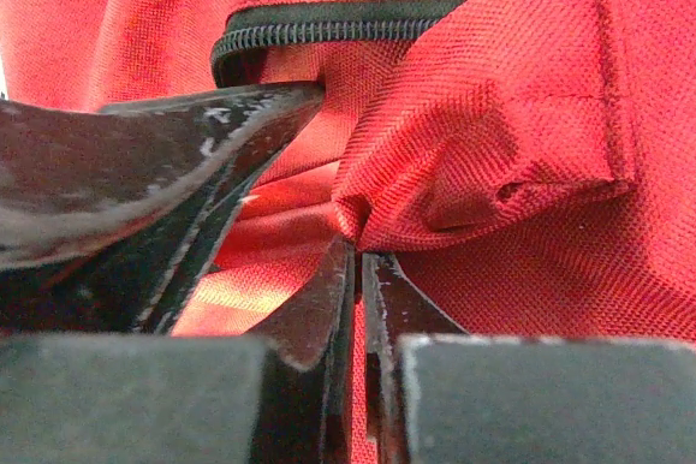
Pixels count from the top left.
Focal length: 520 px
lateral correction for the red fabric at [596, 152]: right
gripper lateral delta to the black zipper at [381, 19]: 5 millimetres right
gripper advance to level with the black zipper at [381, 19]: 11 millimetres
